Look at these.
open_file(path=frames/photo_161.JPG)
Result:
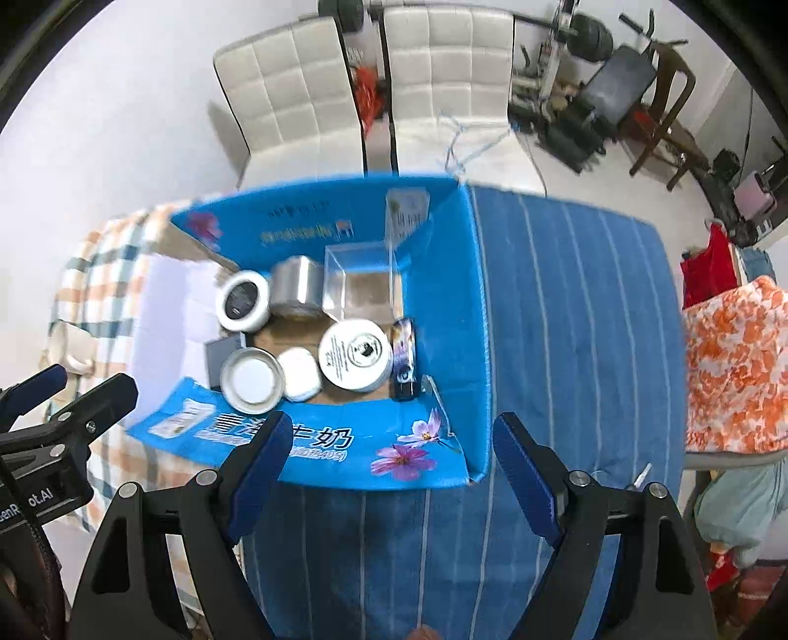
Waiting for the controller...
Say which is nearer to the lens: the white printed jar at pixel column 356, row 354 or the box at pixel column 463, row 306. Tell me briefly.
Looks like the box.
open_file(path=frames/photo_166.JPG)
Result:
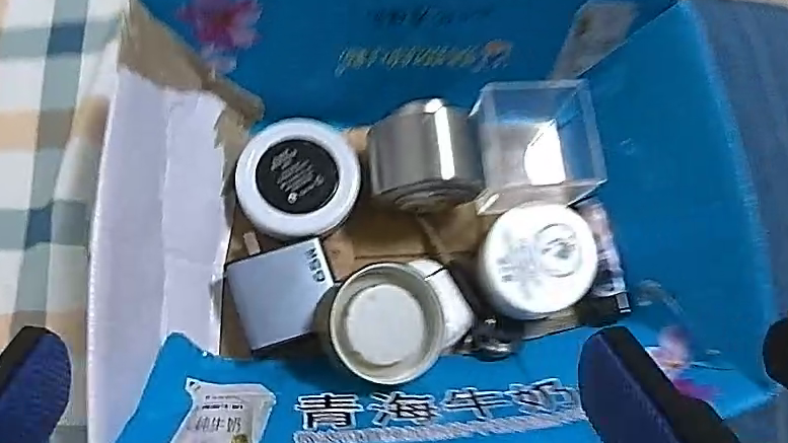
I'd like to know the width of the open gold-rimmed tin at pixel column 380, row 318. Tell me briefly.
About 0.057 meters across.
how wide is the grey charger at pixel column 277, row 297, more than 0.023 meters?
yes
